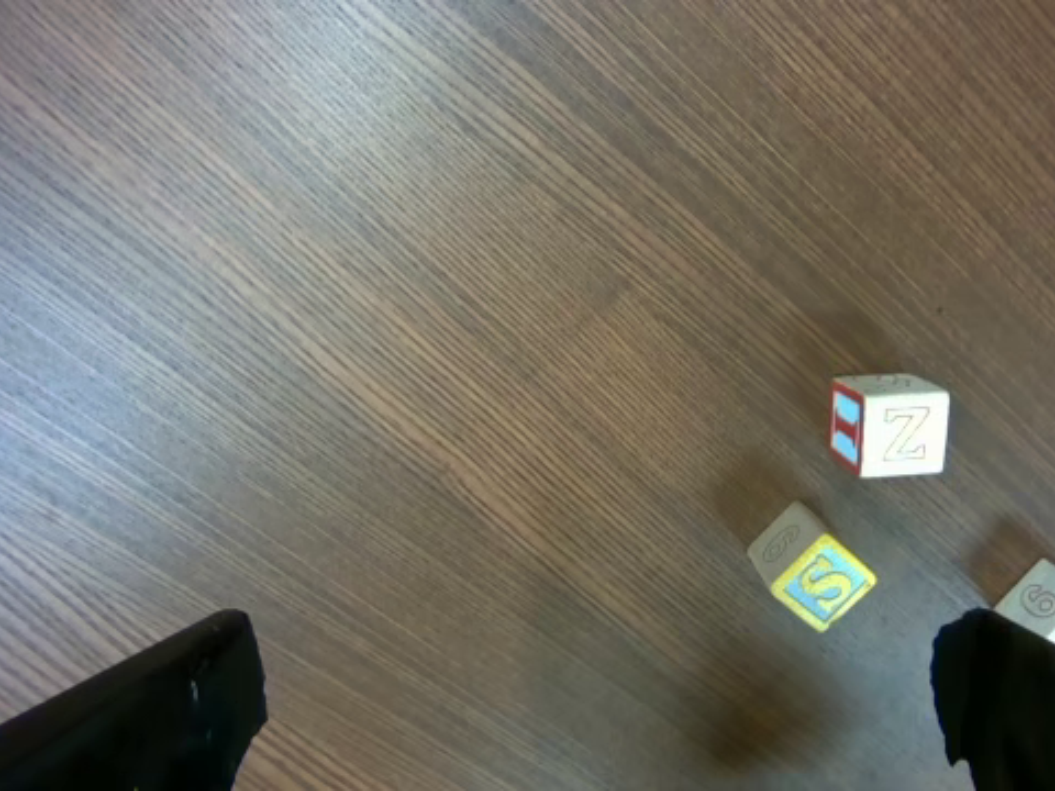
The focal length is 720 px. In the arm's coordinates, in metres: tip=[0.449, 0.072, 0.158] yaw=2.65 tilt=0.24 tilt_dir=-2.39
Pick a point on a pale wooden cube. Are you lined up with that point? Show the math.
Pale wooden cube: pixel (1051, 605)
Going straight down, the gripper lands at: (572, 385)
Error right in the picture ~ 0.187 m
Error up in the picture ~ -0.084 m
Picture right, in the arm's axes = (cos(yaw), sin(yaw)) = (cos(2.65), sin(2.65)) = (-0.882, 0.472)
Picture up, in the arm's axes = (-sin(yaw), cos(yaw)) = (-0.472, -0.882)
Move = error right * picture right + error up * picture up = 0.187 * (-0.882, 0.472) + (-0.084) * (-0.472, -0.882) = (-0.125, 0.162) m
Goal = tip + move = (0.449, 0.072) + (-0.125, 0.162) = (0.324, 0.234) m
Length of the move = sqrt((-0.125)**2 + 0.162**2) = 0.205 m
Lined up (within 0.02 m)? 0.205 >= 0.02, so no
